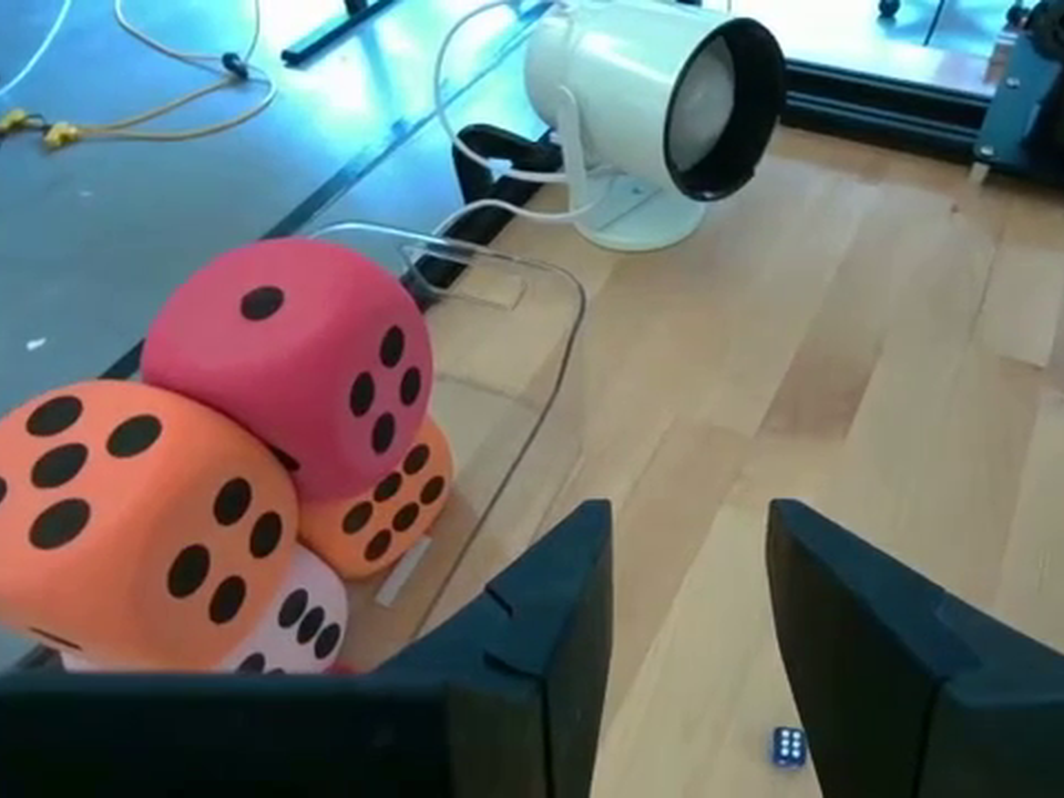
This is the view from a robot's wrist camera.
Query: In this image, is the red die at 287,340 narrower than 4 centimeters?
Result: no
Query: From the camera, how far is the red die at 287,340 in cm? Round it.
Result: 25 centimeters
